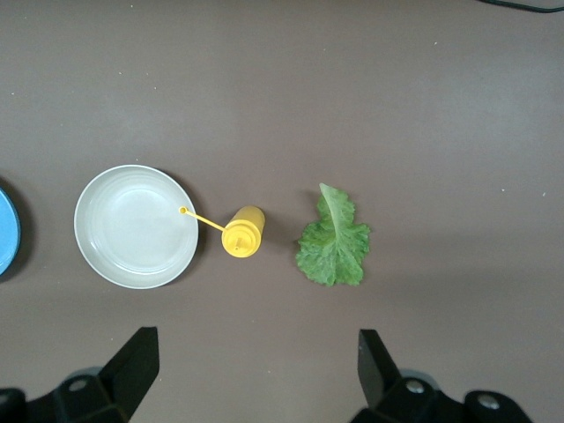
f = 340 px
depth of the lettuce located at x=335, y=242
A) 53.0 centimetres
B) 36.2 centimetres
A
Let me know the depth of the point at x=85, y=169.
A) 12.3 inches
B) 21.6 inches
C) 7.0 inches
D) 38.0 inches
B
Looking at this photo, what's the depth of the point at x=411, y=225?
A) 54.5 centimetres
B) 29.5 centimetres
A
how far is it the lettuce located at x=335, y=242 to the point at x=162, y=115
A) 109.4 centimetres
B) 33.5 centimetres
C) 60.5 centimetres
B
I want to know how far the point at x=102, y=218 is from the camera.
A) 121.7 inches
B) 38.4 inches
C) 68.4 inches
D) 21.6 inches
D
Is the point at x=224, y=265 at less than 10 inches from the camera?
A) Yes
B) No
B
